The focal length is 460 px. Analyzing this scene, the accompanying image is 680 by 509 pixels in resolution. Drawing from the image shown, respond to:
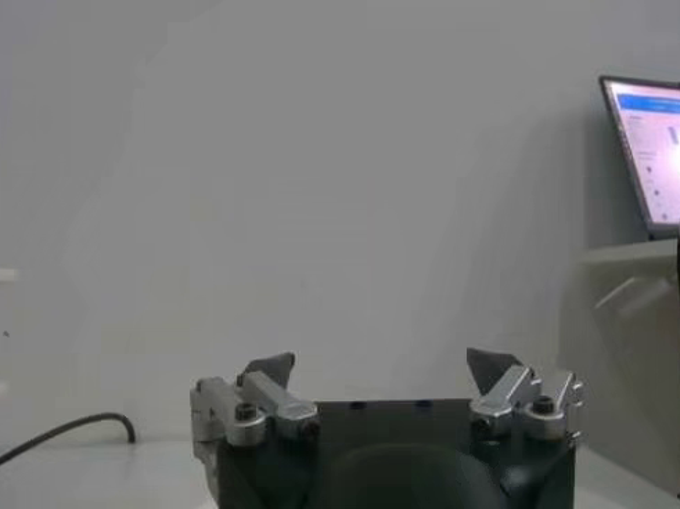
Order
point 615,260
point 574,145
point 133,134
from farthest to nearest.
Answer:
point 574,145 → point 133,134 → point 615,260

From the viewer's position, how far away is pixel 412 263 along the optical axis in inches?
23.28

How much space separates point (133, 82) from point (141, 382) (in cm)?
35.9

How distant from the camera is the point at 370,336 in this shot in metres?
0.578

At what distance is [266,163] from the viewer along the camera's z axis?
57.9 cm

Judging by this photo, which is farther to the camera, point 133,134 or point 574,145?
point 574,145

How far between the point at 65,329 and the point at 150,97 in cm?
29.2

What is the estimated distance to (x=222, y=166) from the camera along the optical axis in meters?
0.573

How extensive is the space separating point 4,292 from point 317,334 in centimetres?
35.9

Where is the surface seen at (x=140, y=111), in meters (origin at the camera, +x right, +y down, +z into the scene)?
(-0.239, -0.172, 0.567)

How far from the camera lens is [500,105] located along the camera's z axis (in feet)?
2.040

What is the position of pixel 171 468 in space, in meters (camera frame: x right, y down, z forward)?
(-0.169, 0.214, 0.462)

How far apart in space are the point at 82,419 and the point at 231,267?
0.739 ft

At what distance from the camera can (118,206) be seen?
0.557 m

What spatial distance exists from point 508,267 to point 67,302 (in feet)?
1.801

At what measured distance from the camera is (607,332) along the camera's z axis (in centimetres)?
61.0

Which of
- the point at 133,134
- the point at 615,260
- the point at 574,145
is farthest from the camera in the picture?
the point at 574,145

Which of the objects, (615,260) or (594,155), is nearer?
(615,260)

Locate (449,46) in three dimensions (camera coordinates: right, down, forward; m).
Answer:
(0.151, -0.285, 0.619)

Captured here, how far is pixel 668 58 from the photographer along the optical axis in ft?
2.173

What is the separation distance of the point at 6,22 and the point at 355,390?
0.598 meters

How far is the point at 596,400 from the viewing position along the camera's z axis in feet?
1.975

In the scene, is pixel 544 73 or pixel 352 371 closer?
pixel 352 371
